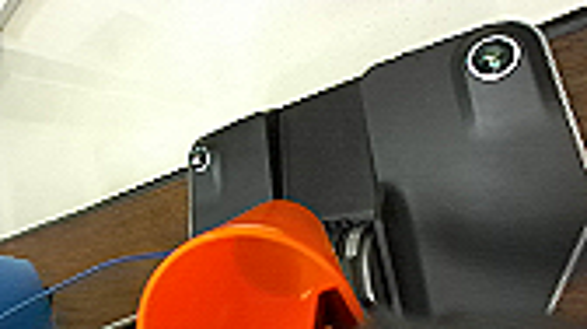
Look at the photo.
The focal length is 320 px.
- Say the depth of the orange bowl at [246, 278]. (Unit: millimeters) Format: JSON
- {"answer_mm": 165}
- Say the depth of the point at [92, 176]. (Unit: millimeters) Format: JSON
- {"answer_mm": 1224}
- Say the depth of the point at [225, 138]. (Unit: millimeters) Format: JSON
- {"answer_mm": 652}
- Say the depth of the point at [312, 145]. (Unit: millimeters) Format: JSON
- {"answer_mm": 577}
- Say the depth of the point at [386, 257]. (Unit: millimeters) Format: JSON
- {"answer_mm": 387}
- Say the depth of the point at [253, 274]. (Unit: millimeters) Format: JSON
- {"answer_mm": 166}
